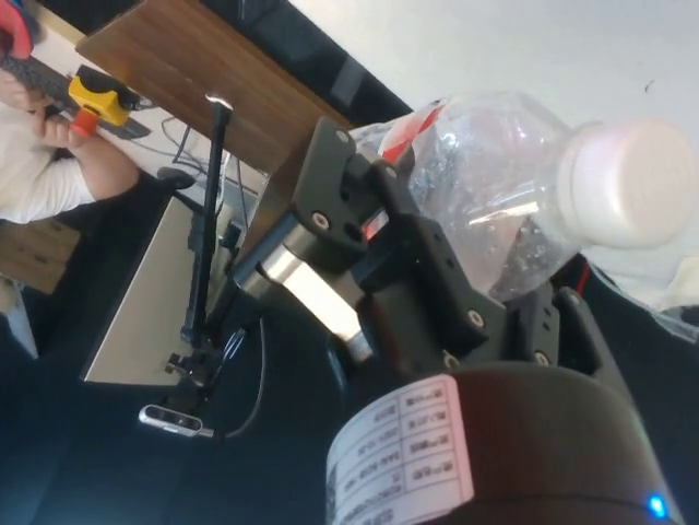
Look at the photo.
(1) Work out which of the spot at pixel x=1, y=310 and the spot at pixel x=626, y=47 is closer to the camera.
Solution: spot at pixel x=626, y=47
(2) Work out which of the spot at pixel x=52, y=393 and the spot at pixel x=142, y=450 is closer to the camera.
Solution: spot at pixel x=142, y=450
(3) Work out which of the spot at pixel x=133, y=222 and the spot at pixel x=248, y=136 is closer to the camera.
Solution: spot at pixel x=248, y=136
(4) Depth to the spot at pixel x=123, y=91, please. I need it in metres. Roughly is fine. Leave out the unit.
Solution: 1.1
(5) Work out how far the spot at pixel x=133, y=222 is from the spot at pixel x=142, y=450. I need it in metres. Roughly is fine. Leave out the unit.
Solution: 1.3
